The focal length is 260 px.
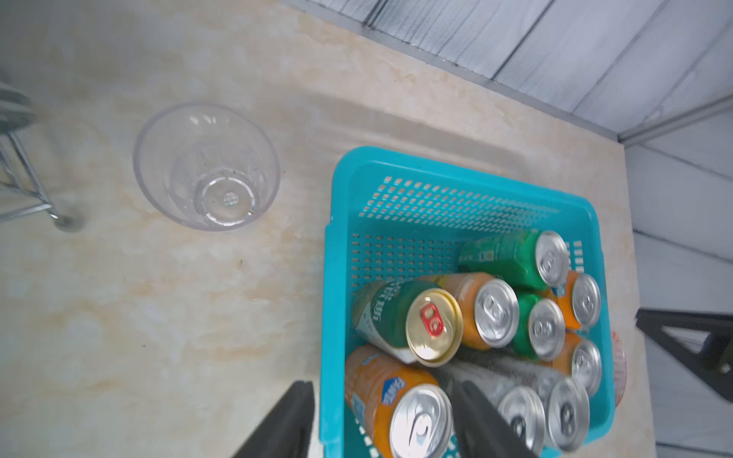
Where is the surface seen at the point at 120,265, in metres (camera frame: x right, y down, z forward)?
(-0.210, 0.019, 0.211)

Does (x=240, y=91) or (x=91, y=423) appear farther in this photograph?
(x=240, y=91)

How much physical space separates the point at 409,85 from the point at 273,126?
197 millimetres

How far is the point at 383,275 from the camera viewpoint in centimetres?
30.5

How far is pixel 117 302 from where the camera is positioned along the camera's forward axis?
0.208m

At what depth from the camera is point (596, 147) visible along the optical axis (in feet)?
1.807

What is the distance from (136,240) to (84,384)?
10.7 cm

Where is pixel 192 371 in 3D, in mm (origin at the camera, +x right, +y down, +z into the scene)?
(-159, 108, 224)

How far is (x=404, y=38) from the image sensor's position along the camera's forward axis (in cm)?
36.0

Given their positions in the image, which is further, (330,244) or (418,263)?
(418,263)

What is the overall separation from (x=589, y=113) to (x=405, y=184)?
547 mm

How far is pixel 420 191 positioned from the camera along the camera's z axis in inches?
9.73

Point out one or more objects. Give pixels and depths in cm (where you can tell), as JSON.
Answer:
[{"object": "clear plastic cup", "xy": [205, 166]}, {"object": "orange can", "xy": [396, 412], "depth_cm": 17.7}]

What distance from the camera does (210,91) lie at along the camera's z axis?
251mm

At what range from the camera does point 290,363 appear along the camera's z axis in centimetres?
25.6

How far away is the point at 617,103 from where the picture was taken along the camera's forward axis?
19.67 inches

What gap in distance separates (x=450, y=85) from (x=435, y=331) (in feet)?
1.148

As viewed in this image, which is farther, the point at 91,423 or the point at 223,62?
the point at 223,62
